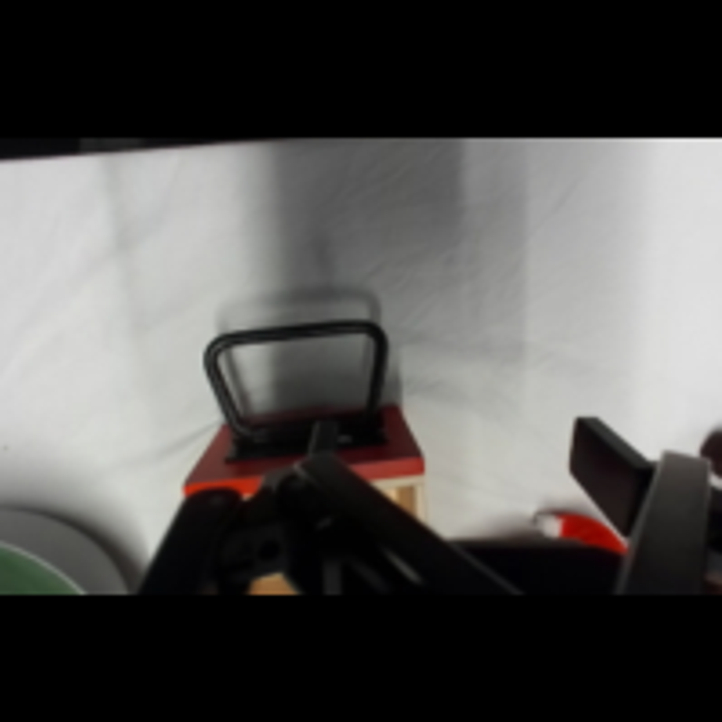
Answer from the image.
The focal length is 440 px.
Q: So how far away from us is point (270, 379) in this picture?
[a] 13.2 cm
[b] 28.8 cm
[c] 19.5 cm
A: b
Q: Tell me the distance from the viewpoint to point (154, 212).
[a] 49.5 cm
[b] 174.1 cm
[c] 26.4 cm
[d] 92.8 cm
A: c
Q: Point (444, 317) is how far from the camera?
[a] 28.8 cm
[b] 62.8 cm
[c] 13.2 cm
A: a
Q: Report the depth value at point (34, 513).
[a] 29.5 cm
[b] 5.4 cm
[c] 16.8 cm
[d] 9.5 cm
A: a
Q: How far back from the lens is point (440, 263)?
[a] 13.7 cm
[b] 28.2 cm
A: b
